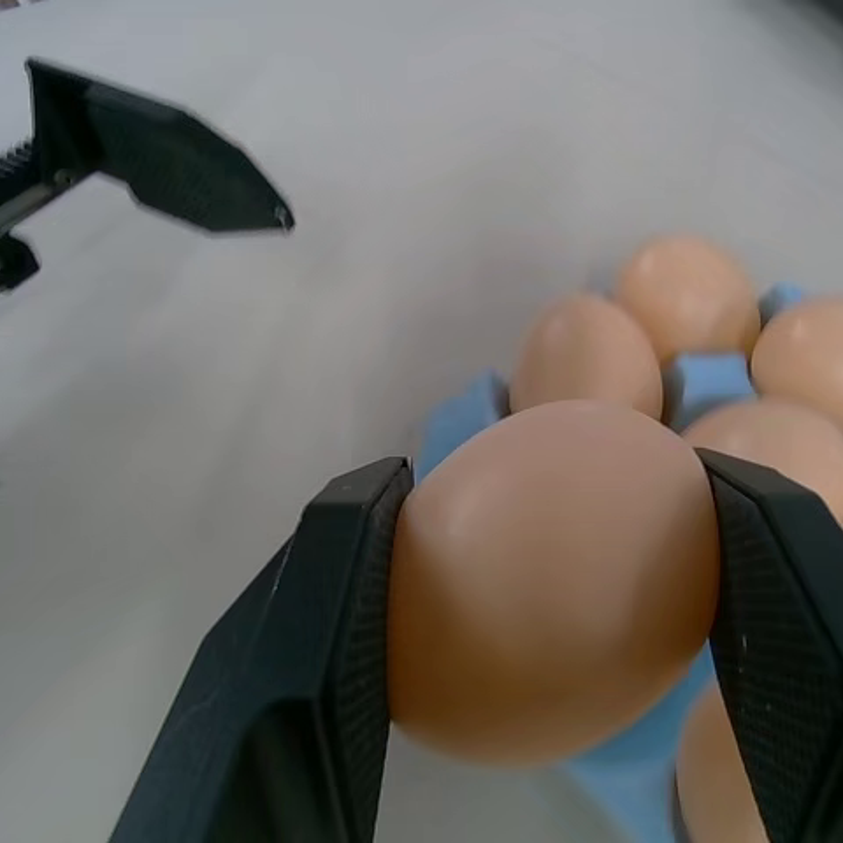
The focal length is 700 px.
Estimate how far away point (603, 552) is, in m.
0.08
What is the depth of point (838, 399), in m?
0.18
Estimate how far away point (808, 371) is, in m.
0.18
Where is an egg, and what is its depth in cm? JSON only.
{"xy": [557, 552], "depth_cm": 7.9}
